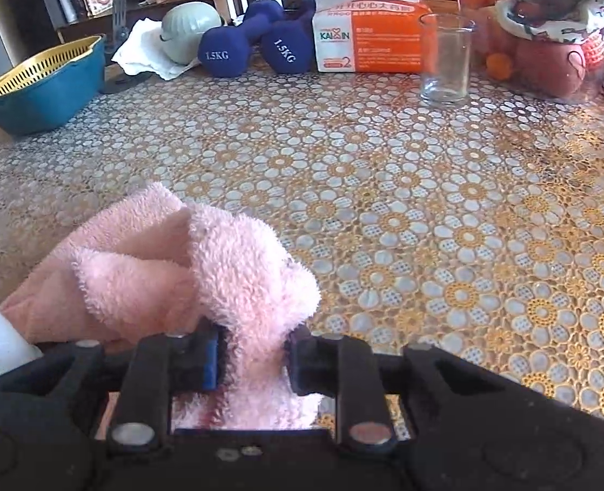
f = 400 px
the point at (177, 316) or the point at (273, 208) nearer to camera Closer: the point at (177, 316)
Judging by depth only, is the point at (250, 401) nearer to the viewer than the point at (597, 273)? yes
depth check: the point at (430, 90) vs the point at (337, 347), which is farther The point at (430, 90), by depth.
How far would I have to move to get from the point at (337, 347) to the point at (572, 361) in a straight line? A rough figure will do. The distance is about 0.15 m.
